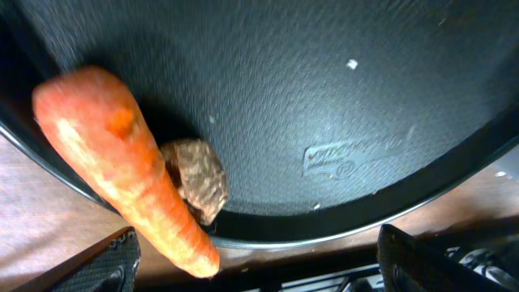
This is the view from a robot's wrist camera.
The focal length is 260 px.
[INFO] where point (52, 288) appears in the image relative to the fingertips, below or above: below
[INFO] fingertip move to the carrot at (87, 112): 2 inches left; 2 inches up; 0 inches forward
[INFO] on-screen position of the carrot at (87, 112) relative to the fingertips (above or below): above
